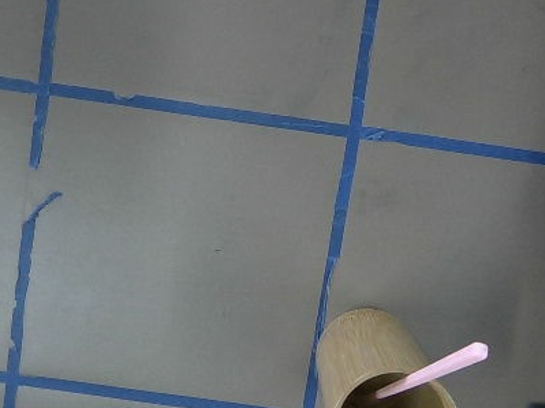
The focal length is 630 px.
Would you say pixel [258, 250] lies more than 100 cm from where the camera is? no
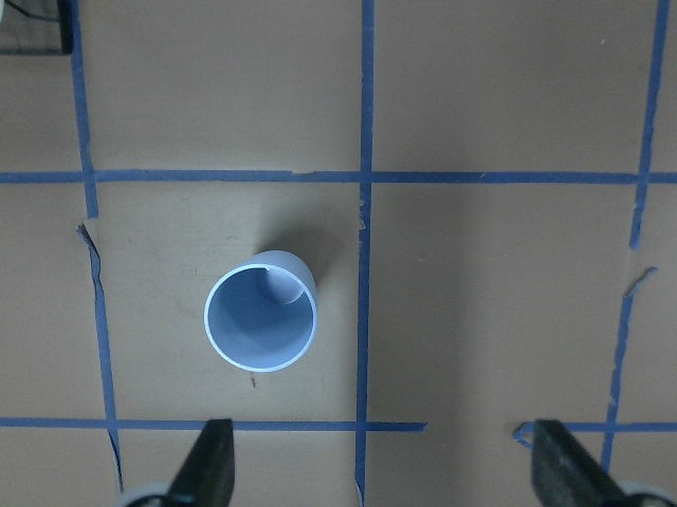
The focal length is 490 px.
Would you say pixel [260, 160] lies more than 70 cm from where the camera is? no
